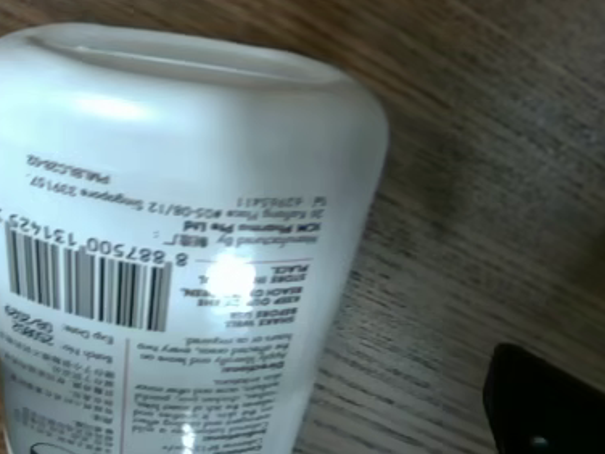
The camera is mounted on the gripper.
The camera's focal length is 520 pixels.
(1) Can you tell me the distance from the gripper's fingers to the white bottle?
A. 9.8 centimeters
B. 4.8 centimeters
C. 20.0 centimeters
Solution: B
